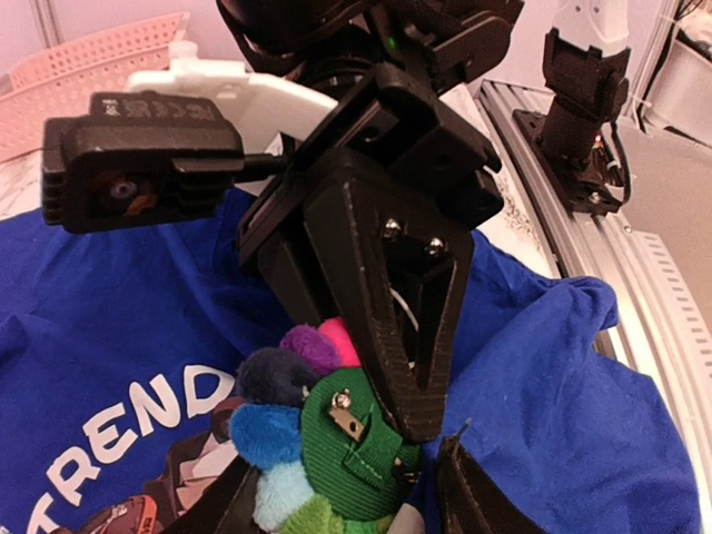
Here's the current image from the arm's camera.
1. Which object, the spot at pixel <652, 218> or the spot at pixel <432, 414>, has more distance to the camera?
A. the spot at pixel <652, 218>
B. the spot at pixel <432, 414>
A
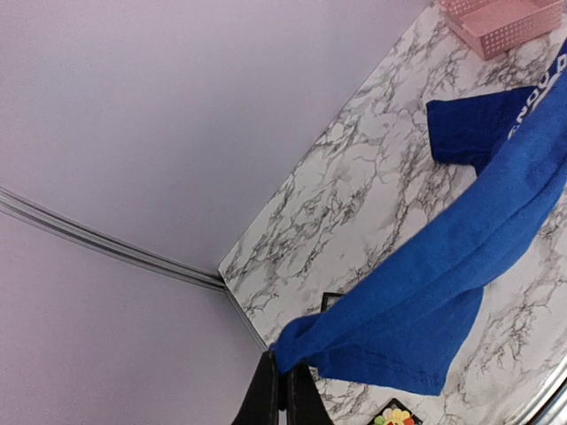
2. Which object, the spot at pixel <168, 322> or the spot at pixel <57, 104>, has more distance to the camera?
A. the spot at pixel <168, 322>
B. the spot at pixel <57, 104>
A
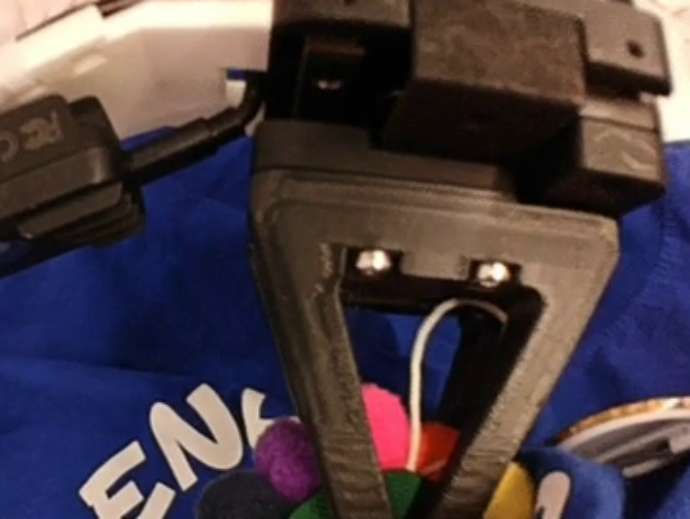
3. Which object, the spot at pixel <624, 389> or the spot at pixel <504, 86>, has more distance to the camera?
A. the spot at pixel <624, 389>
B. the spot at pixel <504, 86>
A
